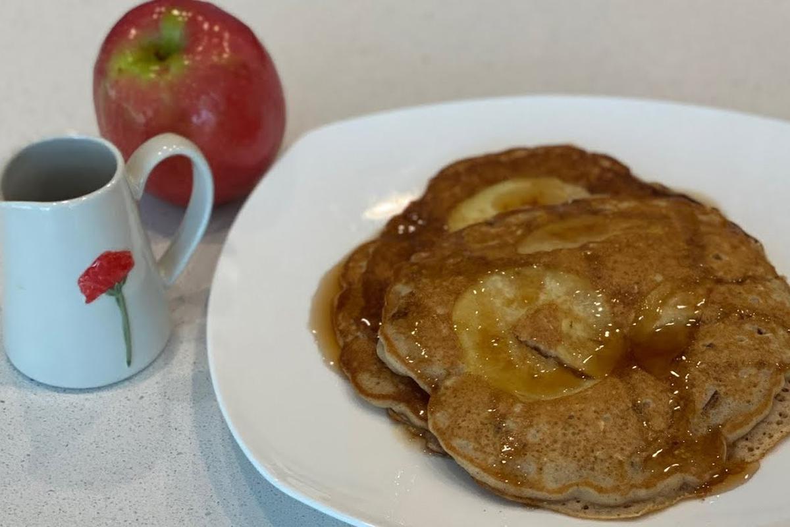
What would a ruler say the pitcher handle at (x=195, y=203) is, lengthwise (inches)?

2.0 inches

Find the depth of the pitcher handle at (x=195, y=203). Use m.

0.440 meters

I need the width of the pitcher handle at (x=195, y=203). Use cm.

2.9 centimeters

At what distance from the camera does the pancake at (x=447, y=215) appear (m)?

0.467 meters

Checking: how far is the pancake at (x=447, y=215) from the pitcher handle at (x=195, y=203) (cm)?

9.8 centimeters

